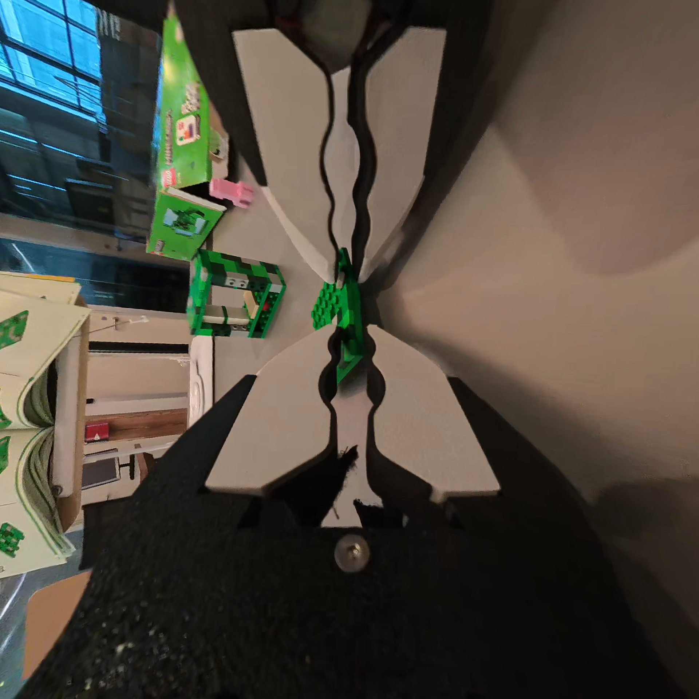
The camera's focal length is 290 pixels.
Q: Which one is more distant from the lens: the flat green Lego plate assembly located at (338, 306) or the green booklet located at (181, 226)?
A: The green booklet, by depth.
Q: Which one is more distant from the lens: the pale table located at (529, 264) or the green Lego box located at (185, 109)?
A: The green Lego box, by depth.
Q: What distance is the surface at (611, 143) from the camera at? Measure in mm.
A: About 84 mm from the camera.
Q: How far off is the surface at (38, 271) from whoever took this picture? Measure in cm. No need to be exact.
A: Close to 325 cm.
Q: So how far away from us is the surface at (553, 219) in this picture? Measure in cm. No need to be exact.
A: Its depth is about 10 cm.
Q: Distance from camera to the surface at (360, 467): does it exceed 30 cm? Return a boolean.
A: false
